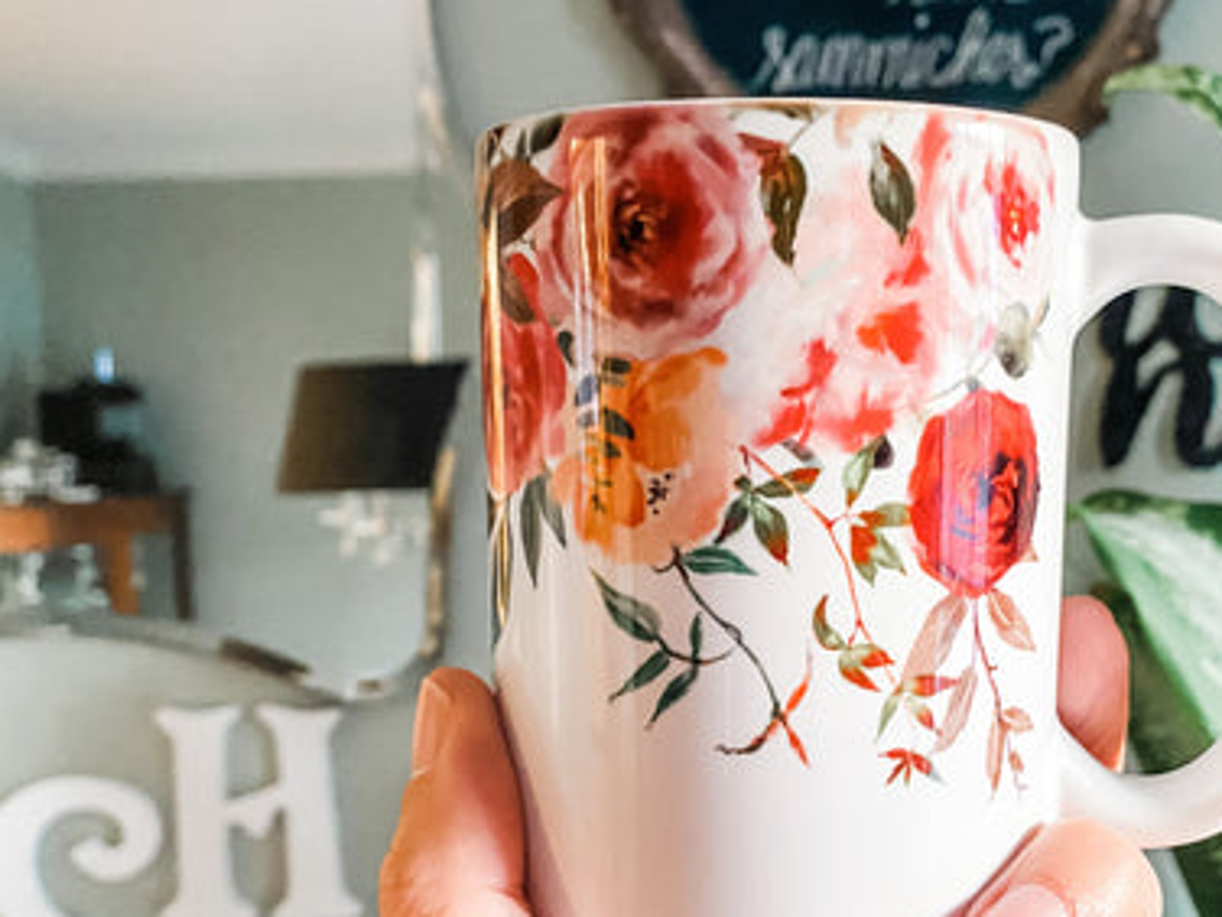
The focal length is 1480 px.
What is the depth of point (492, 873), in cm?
24.1
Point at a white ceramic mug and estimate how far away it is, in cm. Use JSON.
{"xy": [830, 531], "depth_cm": 19.8}
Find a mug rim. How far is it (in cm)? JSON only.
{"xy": [784, 102], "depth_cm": 19.1}
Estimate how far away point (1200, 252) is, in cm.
22.3
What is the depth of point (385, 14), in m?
0.346
